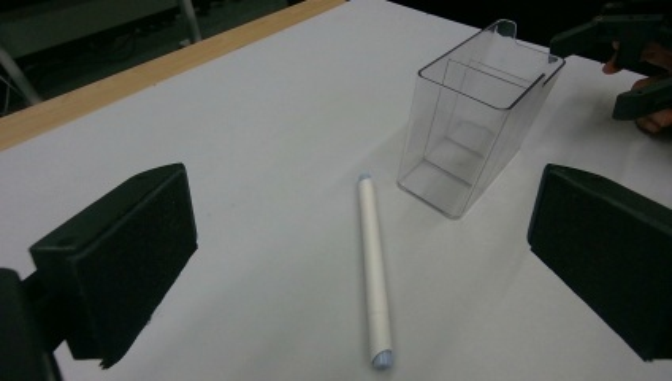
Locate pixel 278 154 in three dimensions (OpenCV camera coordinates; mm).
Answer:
(-52, -32, 317)

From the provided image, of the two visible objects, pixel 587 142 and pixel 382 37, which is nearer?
pixel 587 142

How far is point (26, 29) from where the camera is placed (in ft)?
4.240

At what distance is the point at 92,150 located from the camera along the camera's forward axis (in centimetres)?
32.2

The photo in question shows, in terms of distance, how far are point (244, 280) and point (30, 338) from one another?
0.194 m

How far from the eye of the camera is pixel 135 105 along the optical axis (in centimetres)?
37.0

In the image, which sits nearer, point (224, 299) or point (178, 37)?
point (224, 299)

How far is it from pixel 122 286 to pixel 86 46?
6.109ft

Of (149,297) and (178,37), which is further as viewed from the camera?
(178,37)

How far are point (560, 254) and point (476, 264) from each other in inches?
6.73

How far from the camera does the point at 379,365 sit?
188mm

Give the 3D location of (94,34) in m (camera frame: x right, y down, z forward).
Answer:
(-1.038, -0.673, 1.471)

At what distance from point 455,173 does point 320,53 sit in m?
0.294

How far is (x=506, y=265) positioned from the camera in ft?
0.778

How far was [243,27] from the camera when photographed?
551 millimetres

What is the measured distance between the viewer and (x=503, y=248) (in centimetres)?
24.8

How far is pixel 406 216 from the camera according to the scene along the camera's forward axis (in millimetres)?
268

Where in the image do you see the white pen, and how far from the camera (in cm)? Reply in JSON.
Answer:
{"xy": [376, 270], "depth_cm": 22.3}

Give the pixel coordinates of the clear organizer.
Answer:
[477, 111]
